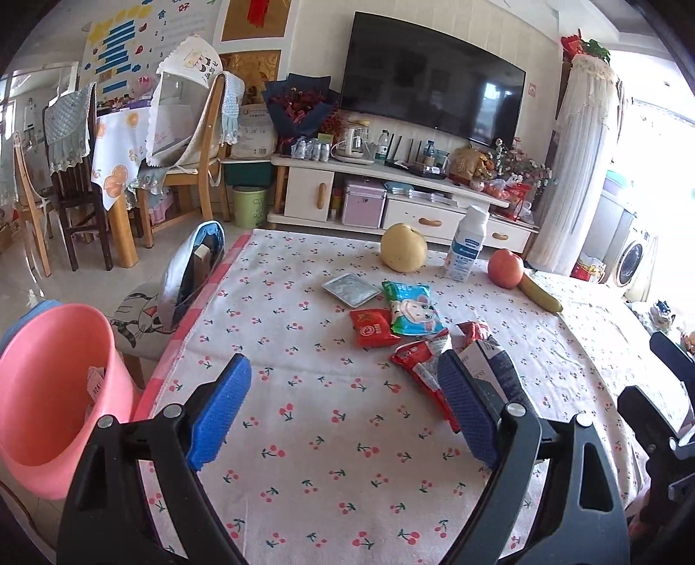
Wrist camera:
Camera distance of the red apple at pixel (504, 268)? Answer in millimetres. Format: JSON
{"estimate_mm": 445}
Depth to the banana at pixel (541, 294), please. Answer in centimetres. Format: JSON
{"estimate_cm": 42.2}
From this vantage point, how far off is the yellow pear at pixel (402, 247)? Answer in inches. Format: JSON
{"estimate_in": 16.4}
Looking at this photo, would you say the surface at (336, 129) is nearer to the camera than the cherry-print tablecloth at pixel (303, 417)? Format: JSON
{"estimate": false}
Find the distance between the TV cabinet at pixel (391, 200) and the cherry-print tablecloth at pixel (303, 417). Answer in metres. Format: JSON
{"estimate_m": 1.352}
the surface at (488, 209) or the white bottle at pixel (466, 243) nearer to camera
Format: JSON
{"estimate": "white bottle at pixel (466, 243)"}
